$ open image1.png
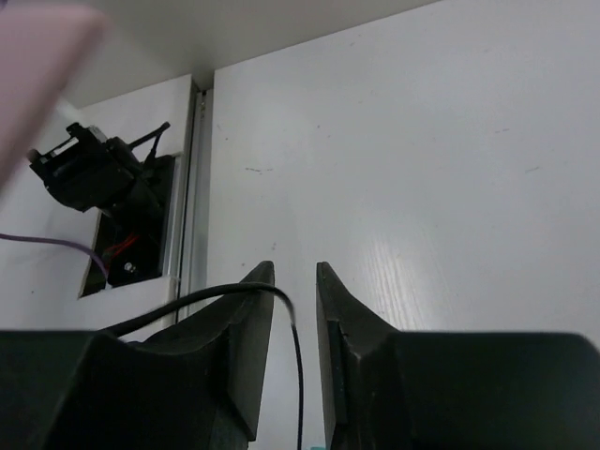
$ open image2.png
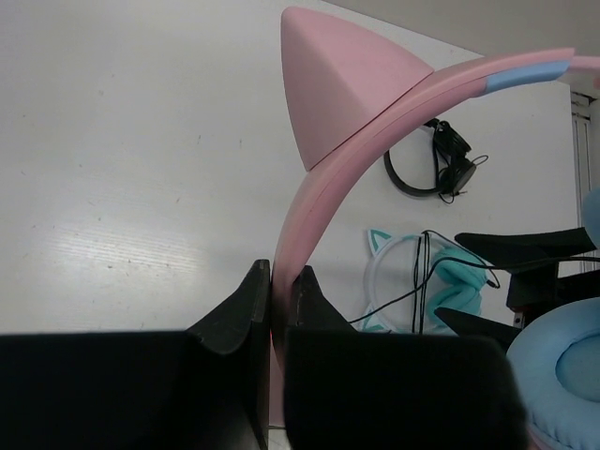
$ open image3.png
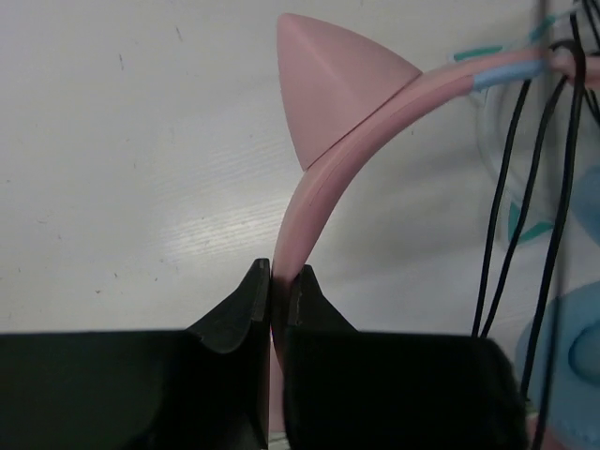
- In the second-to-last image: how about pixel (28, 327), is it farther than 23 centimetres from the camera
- Yes
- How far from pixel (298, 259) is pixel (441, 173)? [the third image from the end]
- Roughly 19.1 centimetres
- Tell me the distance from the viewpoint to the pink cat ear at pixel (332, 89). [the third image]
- Roughly 11.3 centimetres
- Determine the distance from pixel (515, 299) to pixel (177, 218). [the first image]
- Roughly 39.6 centimetres
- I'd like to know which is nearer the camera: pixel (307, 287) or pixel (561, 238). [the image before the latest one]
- Pixel (307, 287)
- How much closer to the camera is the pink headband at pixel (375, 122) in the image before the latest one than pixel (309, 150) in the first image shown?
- 39.2 centimetres
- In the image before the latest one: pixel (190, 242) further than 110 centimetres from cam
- No
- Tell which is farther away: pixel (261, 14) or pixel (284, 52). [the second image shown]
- Pixel (261, 14)
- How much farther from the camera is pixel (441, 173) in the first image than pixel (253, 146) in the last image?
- 7.8 centimetres
